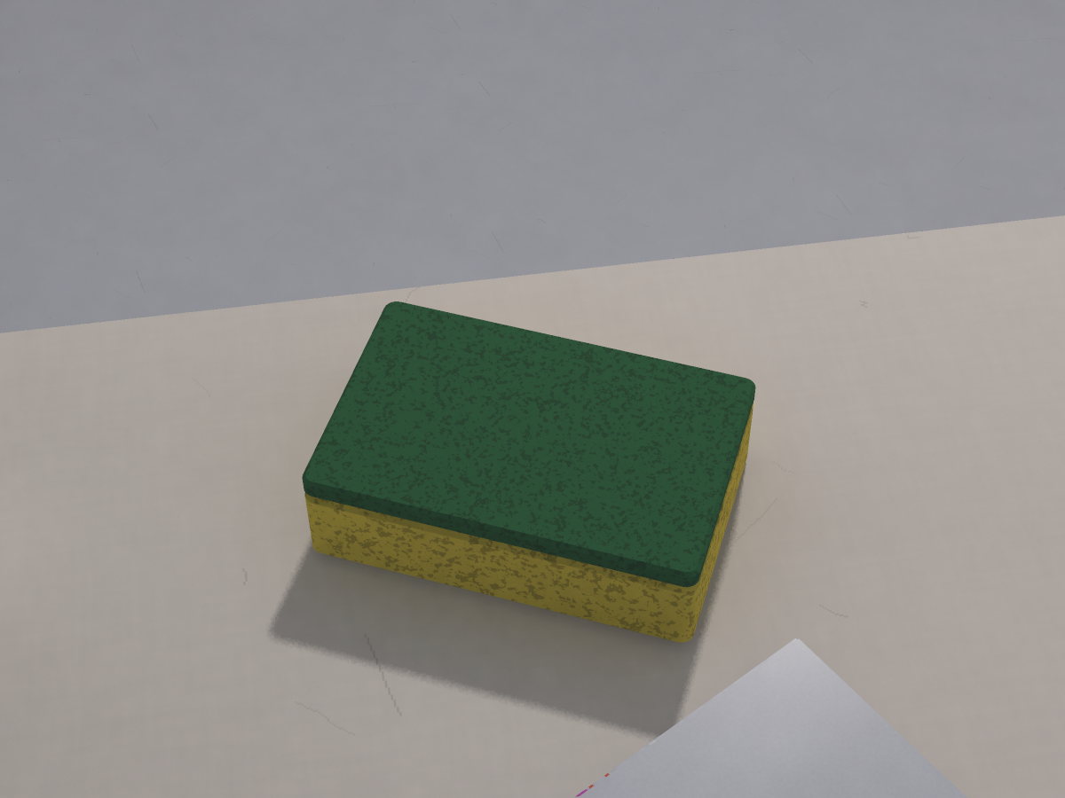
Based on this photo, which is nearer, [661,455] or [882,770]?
[882,770]

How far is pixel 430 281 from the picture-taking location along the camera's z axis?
1518 millimetres

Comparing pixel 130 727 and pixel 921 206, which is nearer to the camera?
pixel 130 727

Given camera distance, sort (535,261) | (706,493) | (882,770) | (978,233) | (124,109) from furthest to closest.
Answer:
1. (124,109)
2. (535,261)
3. (978,233)
4. (706,493)
5. (882,770)

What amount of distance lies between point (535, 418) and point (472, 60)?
1225 millimetres

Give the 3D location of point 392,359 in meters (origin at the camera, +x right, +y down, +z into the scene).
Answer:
(-0.038, -0.011, 0.521)

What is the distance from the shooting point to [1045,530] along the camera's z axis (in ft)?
1.710

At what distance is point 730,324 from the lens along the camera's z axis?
0.572m

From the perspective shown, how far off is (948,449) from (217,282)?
3.442 feet

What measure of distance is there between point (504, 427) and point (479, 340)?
0.105 ft

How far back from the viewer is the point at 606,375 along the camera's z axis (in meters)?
0.517

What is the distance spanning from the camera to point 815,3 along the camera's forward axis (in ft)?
5.714

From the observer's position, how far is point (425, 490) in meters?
0.492

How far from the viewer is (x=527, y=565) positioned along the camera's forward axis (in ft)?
1.610

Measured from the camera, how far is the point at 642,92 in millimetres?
1664

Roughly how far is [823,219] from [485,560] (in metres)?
1.109

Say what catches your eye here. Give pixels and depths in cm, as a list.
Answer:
- sponge (532, 469): 49.6 cm

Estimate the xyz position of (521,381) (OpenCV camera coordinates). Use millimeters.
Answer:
(-3, -5, 515)
